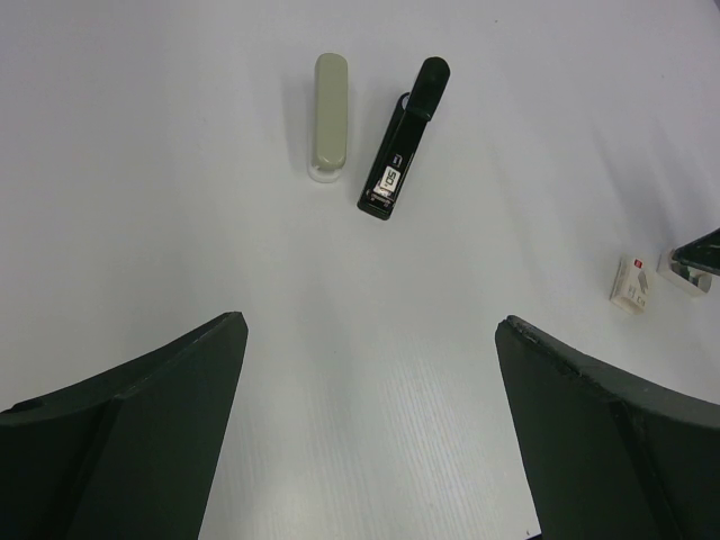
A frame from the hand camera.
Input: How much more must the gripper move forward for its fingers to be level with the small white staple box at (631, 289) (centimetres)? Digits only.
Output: 18.8
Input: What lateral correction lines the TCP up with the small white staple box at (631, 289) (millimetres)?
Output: 263 to the right
